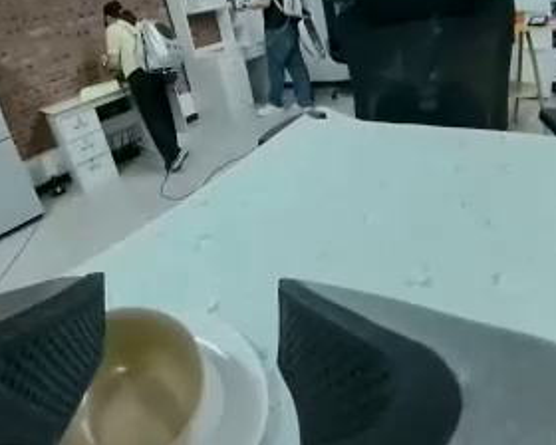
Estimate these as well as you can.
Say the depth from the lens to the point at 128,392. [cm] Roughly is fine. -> 20cm.
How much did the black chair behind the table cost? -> The photo doesn't show what the chair cost, so I can't tell.
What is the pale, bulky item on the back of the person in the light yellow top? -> A backpack
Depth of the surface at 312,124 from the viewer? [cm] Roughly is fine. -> 58cm.
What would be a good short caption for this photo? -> A gripper reaches toward a cup on a saucer on a white table, with two people in the background.
